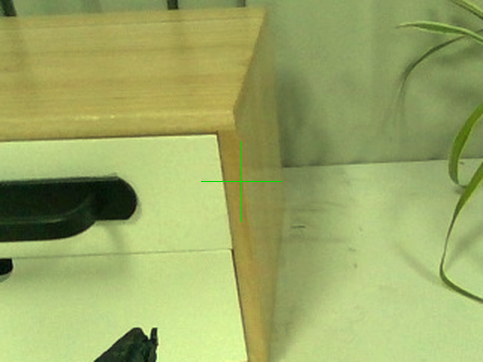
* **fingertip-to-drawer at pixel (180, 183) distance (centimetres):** 26.8
